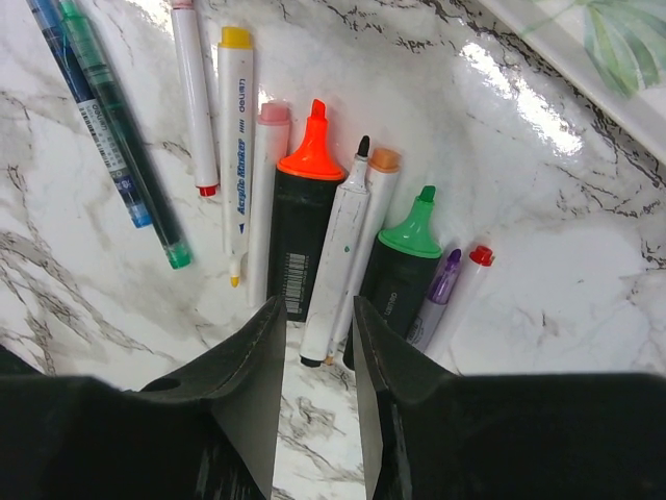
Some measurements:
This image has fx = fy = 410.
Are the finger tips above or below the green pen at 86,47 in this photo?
Below
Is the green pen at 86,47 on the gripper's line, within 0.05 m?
No
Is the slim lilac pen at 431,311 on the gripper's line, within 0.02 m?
No
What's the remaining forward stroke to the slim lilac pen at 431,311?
About 0.6 in
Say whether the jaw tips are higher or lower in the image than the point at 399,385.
Higher
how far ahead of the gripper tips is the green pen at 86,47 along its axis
About 3.3 in
